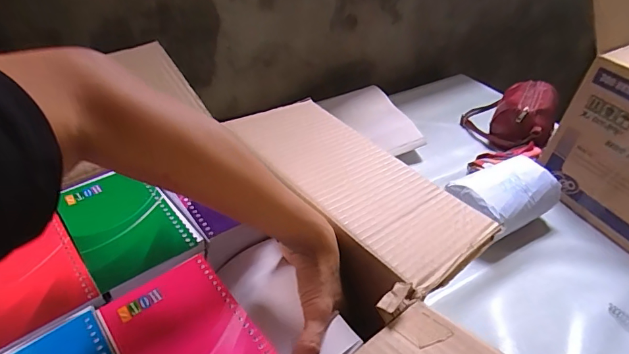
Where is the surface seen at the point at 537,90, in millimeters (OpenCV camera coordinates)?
(525, -204, 949)

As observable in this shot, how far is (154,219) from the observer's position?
357mm

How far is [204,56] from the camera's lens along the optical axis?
0.86 m

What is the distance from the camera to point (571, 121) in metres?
0.77

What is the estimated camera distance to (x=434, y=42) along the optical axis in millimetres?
1162

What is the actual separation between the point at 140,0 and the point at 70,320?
619mm

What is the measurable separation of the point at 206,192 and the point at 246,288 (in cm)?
11.7

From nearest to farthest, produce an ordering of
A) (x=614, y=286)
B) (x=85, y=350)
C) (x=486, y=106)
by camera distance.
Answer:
(x=85, y=350), (x=614, y=286), (x=486, y=106)

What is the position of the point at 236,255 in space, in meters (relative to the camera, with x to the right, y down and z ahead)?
(-0.074, 0.075, 0.384)

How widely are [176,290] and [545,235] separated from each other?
27.43 inches

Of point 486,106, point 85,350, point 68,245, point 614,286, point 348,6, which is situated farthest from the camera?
point 486,106

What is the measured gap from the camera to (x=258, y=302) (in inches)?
14.03

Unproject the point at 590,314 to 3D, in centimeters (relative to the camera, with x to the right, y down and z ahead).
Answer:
(43.9, 21.9, 64.0)

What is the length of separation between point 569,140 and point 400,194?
0.55 m

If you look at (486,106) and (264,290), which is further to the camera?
(486,106)

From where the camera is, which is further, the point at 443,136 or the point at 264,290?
the point at 443,136

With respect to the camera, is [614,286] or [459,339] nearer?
[459,339]

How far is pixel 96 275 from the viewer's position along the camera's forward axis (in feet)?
1.03

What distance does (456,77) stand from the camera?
120.6 centimetres

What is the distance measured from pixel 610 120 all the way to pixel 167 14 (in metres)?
0.83

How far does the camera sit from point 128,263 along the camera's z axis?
32.3 cm

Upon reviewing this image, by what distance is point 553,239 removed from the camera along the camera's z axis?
74.5cm

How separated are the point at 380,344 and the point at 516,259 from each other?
0.52 meters
